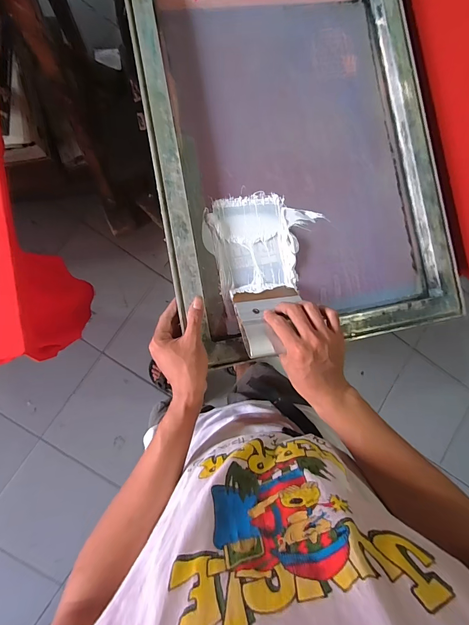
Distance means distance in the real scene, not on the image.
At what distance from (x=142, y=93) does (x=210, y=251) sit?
262 millimetres

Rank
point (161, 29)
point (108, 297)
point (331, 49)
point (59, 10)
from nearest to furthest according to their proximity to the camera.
point (161, 29) < point (331, 49) < point (59, 10) < point (108, 297)

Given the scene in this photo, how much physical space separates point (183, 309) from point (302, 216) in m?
0.253

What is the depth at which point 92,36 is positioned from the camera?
1.337 meters

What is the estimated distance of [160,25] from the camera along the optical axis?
1.565ft

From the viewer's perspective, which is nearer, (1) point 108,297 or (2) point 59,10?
(2) point 59,10

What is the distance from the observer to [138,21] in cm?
44.8

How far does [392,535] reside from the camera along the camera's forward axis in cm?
26.7

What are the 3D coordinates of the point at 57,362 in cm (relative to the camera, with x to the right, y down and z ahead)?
(-71.7, 18.9, 131.7)

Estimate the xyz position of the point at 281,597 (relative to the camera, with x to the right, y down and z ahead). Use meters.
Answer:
(0.029, 0.173, 0.220)

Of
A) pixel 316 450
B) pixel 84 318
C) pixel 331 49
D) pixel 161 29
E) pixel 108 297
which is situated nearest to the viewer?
pixel 316 450

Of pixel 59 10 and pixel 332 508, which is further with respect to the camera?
pixel 59 10

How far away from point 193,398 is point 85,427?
111.6 cm

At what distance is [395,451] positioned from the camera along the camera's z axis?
0.414m

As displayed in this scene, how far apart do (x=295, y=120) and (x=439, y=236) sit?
0.322 m

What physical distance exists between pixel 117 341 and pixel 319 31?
4.031ft

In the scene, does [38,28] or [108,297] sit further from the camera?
[108,297]

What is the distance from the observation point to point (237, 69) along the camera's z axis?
500mm

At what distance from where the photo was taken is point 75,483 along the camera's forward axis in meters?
1.365

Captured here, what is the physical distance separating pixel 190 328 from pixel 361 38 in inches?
23.59

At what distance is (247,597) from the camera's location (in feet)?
0.723

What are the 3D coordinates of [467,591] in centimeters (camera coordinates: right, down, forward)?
(14.5, 17.1, 22.5)

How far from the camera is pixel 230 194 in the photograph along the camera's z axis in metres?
0.510
